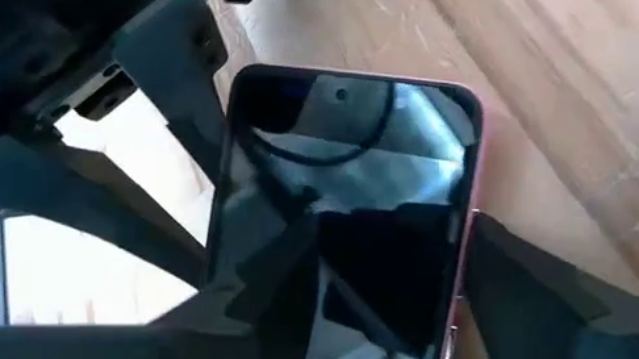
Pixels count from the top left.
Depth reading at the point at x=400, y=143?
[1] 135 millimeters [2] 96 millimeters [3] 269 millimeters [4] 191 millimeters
[2]
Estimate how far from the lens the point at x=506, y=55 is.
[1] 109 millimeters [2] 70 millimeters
[1]
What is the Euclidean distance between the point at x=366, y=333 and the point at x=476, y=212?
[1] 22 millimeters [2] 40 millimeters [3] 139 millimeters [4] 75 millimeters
[2]
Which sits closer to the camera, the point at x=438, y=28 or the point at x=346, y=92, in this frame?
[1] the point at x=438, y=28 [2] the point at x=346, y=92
[2]
